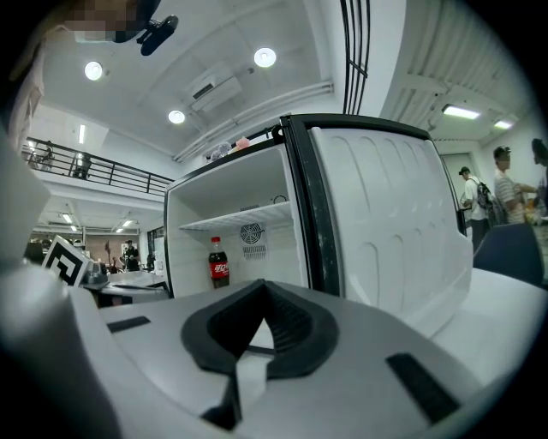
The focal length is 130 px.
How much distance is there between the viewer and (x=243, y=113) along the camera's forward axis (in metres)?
3.284

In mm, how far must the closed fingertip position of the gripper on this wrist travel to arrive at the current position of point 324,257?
90

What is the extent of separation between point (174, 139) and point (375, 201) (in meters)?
5.323

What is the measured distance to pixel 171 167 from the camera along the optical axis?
3.801 metres

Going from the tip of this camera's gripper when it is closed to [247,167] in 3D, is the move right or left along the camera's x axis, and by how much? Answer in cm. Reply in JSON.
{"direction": "left", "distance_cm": 4.4}

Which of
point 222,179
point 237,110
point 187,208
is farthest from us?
point 237,110

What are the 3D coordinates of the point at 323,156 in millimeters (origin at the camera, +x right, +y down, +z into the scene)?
(80, -92, 169)

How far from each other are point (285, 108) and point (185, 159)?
3.995 metres

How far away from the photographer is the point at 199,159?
13.615 feet

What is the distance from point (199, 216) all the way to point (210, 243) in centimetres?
11.8

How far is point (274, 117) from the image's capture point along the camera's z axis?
3.332m

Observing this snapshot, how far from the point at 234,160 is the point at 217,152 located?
0.145m

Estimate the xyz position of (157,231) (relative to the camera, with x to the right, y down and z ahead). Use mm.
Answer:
(-4043, 421, 3905)

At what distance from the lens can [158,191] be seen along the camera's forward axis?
315.8cm

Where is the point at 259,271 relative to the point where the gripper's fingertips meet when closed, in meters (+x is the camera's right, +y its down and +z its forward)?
(-0.027, 0.135, 0.344)

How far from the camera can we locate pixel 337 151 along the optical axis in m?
0.180

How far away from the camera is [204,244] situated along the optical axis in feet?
1.517

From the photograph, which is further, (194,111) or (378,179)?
(194,111)

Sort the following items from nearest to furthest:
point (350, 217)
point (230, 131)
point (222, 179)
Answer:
point (350, 217), point (222, 179), point (230, 131)

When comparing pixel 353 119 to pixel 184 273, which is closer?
pixel 353 119

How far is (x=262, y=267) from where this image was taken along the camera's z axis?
0.448 meters

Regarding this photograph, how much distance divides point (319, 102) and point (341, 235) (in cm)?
448.8

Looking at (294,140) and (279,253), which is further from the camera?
(279,253)

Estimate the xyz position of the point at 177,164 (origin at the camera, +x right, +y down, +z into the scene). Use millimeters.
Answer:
(-3373, -2064, 4042)

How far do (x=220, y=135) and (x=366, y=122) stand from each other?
497.1 centimetres

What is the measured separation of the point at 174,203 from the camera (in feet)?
1.199

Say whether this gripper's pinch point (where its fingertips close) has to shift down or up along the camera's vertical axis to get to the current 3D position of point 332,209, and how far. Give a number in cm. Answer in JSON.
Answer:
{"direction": "up", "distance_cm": 6.6}
